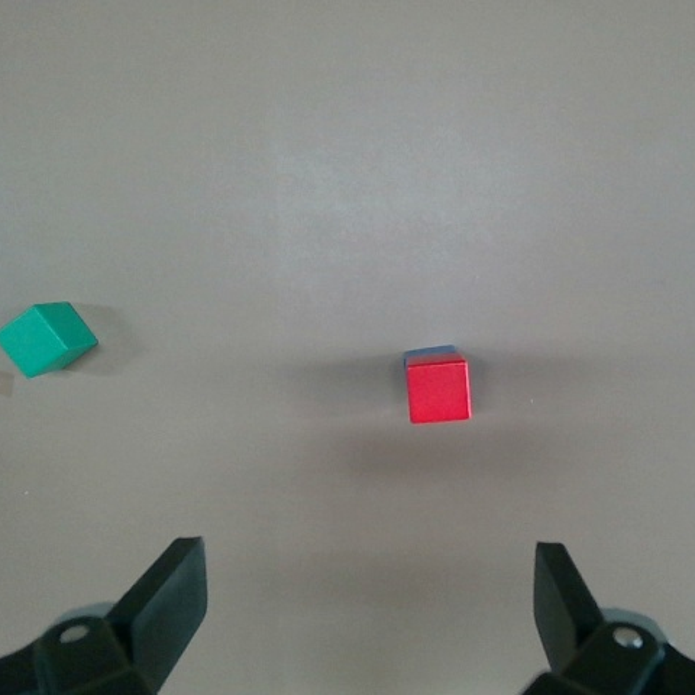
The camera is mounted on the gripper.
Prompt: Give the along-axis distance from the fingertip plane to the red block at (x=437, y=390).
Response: 290 mm

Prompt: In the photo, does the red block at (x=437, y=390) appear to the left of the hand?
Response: Nope

